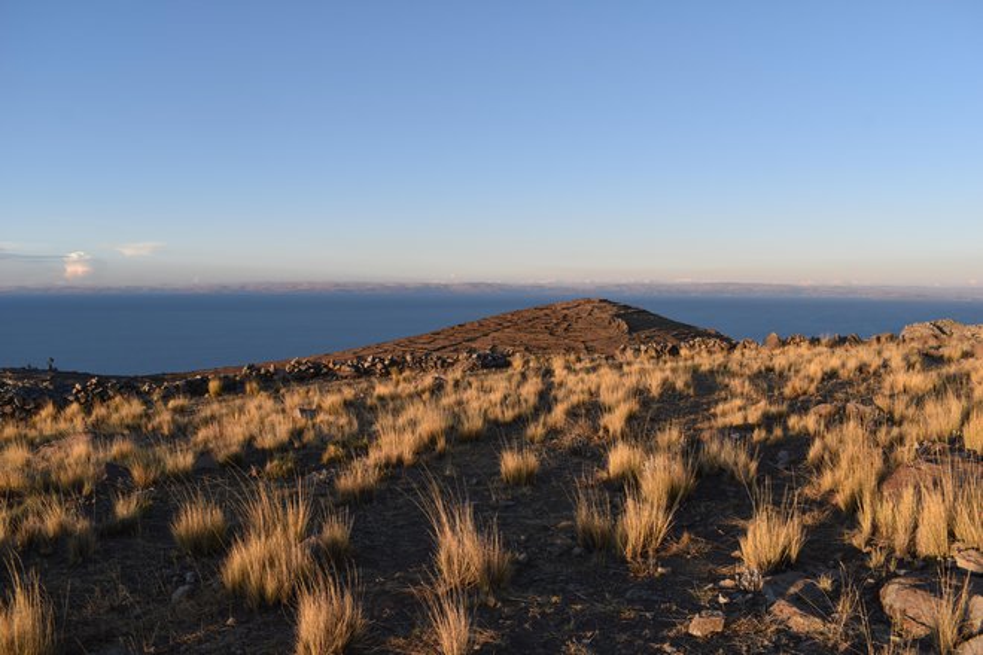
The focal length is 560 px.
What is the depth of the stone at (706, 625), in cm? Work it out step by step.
Opposite edges: (687, 624), (725, 624)
Physical span ≈ 24.7 cm
Span in pixels = 725 - 687 = 38 px
Depth = focal length * physical span / span in pixels = 560 * 24.7 / 38 = 364.0 cm
